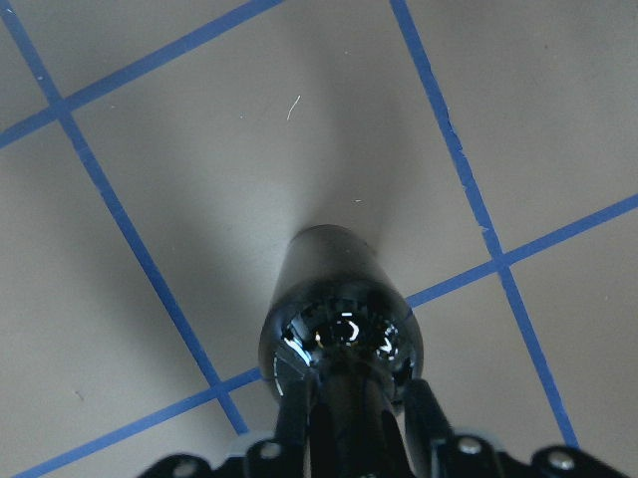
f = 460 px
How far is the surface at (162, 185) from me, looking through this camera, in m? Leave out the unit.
0.332
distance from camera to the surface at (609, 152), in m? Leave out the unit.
0.334
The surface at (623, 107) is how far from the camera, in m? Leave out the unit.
0.327
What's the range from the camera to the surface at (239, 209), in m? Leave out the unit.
0.337
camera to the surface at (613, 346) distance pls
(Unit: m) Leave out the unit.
0.365
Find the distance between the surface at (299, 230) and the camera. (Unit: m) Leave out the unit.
0.341
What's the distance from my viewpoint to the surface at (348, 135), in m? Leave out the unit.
0.327
